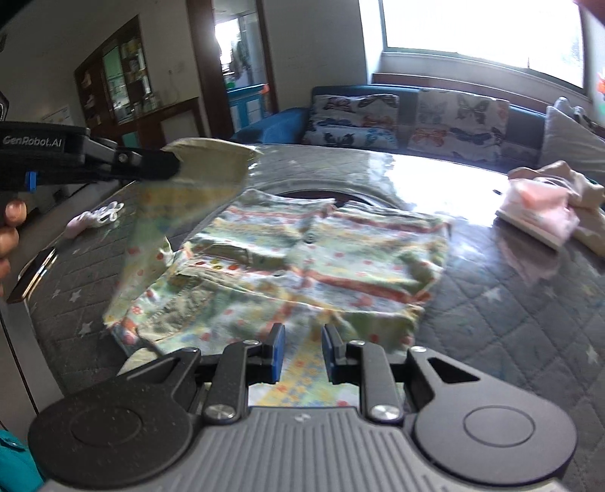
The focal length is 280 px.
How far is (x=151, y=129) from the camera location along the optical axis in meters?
2.560

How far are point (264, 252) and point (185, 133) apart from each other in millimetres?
3033

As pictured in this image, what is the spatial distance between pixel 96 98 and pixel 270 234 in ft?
16.232

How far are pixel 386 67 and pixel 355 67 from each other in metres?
0.539

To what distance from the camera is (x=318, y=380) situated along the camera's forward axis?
0.201m

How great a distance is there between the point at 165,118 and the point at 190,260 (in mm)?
2596

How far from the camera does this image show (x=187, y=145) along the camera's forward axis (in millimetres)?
153

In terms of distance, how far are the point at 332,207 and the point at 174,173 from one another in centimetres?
28.3

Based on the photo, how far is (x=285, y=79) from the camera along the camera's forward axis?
1.941 m

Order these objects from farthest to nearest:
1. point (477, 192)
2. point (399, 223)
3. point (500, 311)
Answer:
point (477, 192), point (399, 223), point (500, 311)

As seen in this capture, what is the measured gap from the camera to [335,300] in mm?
265

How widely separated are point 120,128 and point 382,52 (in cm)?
261.0

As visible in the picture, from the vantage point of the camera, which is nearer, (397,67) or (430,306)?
(430,306)

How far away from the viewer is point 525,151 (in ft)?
4.178

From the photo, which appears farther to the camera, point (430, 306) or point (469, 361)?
point (430, 306)

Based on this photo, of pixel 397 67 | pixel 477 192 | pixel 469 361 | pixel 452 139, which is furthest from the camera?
pixel 397 67

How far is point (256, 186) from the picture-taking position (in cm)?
50.7

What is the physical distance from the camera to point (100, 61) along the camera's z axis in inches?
102.34

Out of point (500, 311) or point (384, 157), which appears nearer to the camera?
point (500, 311)

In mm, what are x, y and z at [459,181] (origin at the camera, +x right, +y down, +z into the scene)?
(294, -151, 451)

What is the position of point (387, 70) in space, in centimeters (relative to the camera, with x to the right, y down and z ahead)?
(74.6, -168.4, 196.7)

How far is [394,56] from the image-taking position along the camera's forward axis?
1889mm

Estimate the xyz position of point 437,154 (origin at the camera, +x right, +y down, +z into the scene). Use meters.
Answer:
(0.820, -0.651, 1.475)
